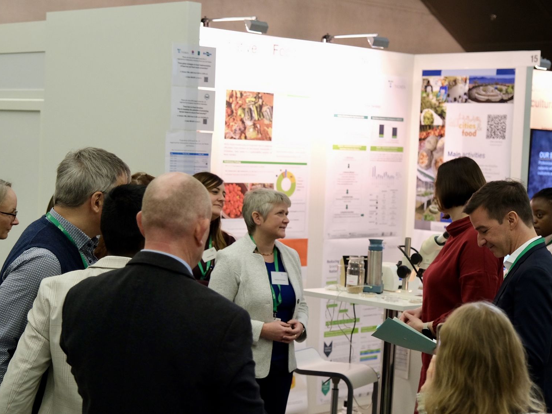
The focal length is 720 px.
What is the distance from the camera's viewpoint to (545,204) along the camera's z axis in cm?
391

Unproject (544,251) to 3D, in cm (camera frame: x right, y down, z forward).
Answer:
(86, 14, 229)

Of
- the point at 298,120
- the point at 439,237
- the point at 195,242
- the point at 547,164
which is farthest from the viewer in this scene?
the point at 547,164

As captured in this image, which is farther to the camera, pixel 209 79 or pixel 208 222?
pixel 209 79

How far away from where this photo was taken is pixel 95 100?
3750mm

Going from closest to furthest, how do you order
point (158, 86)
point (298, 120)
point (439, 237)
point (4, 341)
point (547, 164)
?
point (4, 341) < point (158, 86) < point (439, 237) < point (298, 120) < point (547, 164)

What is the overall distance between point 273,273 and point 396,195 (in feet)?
9.60

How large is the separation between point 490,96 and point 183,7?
311 centimetres

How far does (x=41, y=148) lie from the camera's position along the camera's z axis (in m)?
4.06

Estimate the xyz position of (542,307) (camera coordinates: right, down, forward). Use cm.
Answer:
(81, 31, 219)

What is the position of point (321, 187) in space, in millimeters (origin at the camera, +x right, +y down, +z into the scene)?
(360, -153, 5665)

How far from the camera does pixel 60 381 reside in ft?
6.35

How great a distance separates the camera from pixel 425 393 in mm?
1690

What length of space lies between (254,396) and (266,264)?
6.42ft

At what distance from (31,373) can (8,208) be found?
1.37m

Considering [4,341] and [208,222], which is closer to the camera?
[208,222]

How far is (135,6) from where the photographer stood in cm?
349

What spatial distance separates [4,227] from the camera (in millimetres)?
3132

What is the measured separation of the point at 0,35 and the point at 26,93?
16.9 inches

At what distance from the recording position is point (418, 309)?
3202 mm

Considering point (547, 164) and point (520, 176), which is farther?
point (547, 164)

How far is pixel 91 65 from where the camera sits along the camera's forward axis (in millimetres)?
3745

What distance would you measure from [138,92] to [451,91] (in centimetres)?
313
